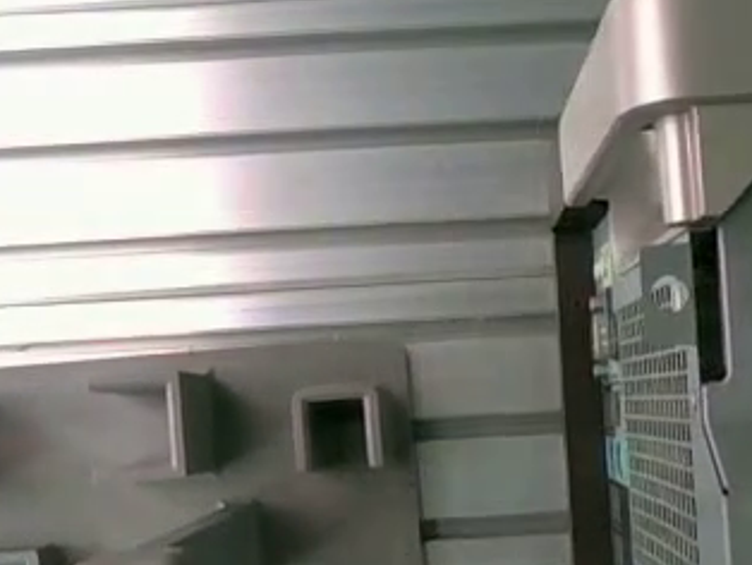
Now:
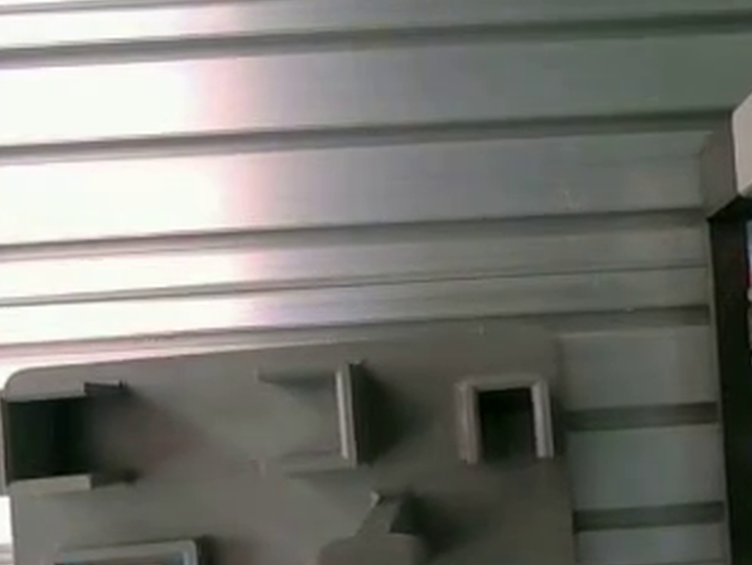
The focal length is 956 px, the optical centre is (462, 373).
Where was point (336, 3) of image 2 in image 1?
[189, 13]
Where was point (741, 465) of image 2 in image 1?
[584, 475]
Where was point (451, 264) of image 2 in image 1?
[301, 274]
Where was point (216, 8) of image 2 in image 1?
[70, 18]
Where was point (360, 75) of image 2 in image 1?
[212, 85]
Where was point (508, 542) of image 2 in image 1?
[355, 551]
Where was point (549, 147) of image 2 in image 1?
[400, 156]
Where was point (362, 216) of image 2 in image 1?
[213, 226]
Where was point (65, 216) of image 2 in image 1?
out of view
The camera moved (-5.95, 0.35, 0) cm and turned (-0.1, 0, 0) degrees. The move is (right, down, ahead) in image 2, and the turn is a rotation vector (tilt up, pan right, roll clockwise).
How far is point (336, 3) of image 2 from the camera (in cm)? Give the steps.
Same point in image 1: (189, 13)
Lens distortion: small
With the camera's turn undone = (189, 13) rotated by (0.1, 0, 0) degrees = (189, 11)
Shift in x = 189 − 336 = -147 px
Pixels from centre = 189 − 462 = -273 px
Depth = (focal length × move right − pixels from centre × move ahead) / shift = (956 × (-5.95) − (-273) × 0) / (-147) = (-5688.2 − 0) / (-147) = -5688.2 / (-147) = 38.7 cm
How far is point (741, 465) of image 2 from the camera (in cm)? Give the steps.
Same point in image 1: (584, 475)
Lens distortion: small
With the camera's turn undone = (584, 475) rotated by (0.1, 0, 0) degrees = (584, 473)
Shift in x = 584 − 741 = -157 px
Pixels from centre = 584 − 462 = 122 px
Depth = (focal length × move right − pixels from centre × move ahead) / shift = (956 × (-5.95) − 122 × 0) / (-157) = (-5688.2 − 0) / (-157) = -5688.2 / (-157) = 36.2 cm
